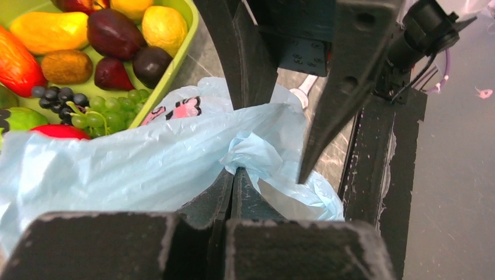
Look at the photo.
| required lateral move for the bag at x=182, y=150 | left |
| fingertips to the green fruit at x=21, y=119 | 31.9 cm |
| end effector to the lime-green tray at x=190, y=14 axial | 33.1 cm |
